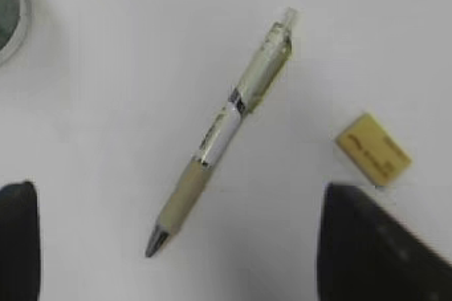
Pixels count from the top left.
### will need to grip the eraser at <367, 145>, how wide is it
Something like 2 cm.

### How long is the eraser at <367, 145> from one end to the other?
About 3 cm, I think.

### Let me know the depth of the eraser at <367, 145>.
The camera is 33 cm from the eraser at <367, 145>.

